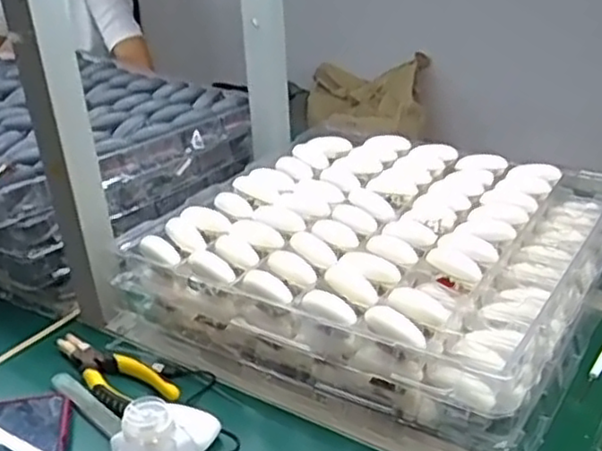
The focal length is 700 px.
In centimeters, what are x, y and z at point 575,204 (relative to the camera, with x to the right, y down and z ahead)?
(33.6, -2.4, 84.7)

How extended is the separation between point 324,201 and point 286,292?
205mm

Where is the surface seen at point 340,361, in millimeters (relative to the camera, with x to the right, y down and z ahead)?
(39, 132, 657)

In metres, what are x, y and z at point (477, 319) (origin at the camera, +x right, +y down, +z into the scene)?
(0.171, 0.092, 0.661)

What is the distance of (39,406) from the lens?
2.234ft

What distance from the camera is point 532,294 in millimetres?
704

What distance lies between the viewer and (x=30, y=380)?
73.5 centimetres

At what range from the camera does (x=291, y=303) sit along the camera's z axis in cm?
65.4

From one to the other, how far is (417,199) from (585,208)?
0.21 metres

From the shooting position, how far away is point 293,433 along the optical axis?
2.149 feet

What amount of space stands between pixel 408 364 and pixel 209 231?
0.949 feet

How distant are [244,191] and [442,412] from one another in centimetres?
38.6

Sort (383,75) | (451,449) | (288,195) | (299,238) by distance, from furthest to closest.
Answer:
(383,75), (288,195), (299,238), (451,449)

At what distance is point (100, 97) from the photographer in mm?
1082

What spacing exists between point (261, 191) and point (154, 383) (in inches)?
11.12

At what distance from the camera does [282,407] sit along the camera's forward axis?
67.9 centimetres

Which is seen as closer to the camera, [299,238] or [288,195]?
[299,238]

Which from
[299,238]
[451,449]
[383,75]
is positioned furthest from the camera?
[383,75]

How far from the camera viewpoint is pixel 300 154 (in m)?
0.97

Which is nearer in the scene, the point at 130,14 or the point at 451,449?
the point at 451,449

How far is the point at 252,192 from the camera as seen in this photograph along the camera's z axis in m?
0.87

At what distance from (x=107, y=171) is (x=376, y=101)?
1.18 metres

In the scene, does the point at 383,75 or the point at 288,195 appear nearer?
the point at 288,195
